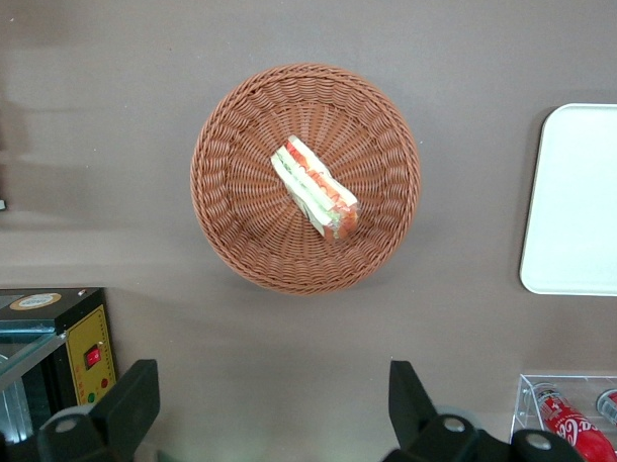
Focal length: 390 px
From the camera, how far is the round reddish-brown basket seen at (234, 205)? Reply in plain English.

Along the camera's viewing axis, the round reddish-brown basket seen at (234, 205) is 55.3cm out.

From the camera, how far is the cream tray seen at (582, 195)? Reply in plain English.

Along the camera's viewing axis, the cream tray seen at (582, 195) is 54.5cm out.

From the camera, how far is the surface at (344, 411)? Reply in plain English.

Along the camera's viewing axis, the surface at (344, 411) is 63.0cm out.

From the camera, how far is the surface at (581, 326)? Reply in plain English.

Along the camera's viewing axis, the surface at (581, 326) is 58.9cm out.

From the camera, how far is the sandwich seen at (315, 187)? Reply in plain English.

Along the camera's viewing axis, the sandwich seen at (315, 187) is 45.6cm out.

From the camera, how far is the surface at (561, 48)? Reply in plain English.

Along the camera's viewing axis, the surface at (561, 48) is 51.0cm out.

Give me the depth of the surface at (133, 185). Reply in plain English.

From where the picture was taken, the surface at (133, 185) is about 56.2cm away.

